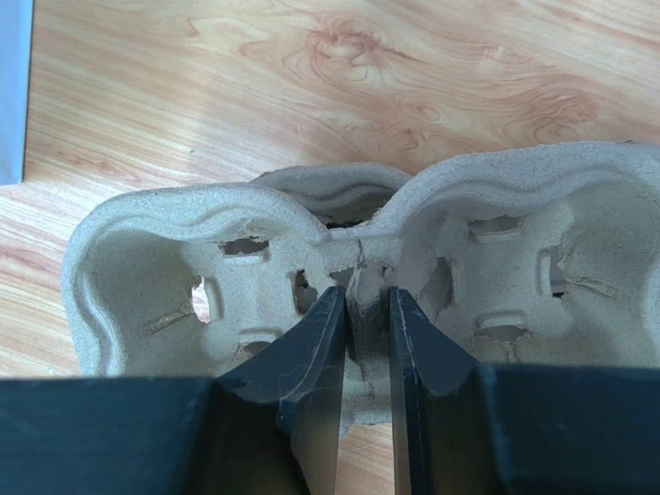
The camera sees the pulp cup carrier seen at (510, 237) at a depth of 17.7 centimeters.
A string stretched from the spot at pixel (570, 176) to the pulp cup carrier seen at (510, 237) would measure 4.2 centimeters.
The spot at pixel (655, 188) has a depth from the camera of 13.5 centimeters.
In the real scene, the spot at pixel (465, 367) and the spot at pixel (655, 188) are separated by 10.6 centimeters, point to point.
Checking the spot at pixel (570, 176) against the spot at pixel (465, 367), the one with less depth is the spot at pixel (465, 367).
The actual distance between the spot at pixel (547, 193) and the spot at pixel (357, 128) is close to 12.6 centimeters.
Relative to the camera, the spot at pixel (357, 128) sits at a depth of 24.4 centimeters.
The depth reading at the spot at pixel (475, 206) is 15.1 centimeters.
